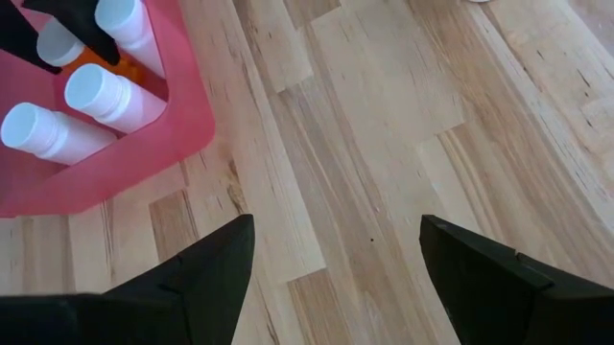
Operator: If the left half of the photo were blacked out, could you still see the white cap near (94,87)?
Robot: No
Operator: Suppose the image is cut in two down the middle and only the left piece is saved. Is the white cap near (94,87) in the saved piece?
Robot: Yes
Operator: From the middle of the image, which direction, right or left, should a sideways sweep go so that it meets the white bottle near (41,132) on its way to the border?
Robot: Left
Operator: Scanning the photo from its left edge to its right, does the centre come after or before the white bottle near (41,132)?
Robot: After
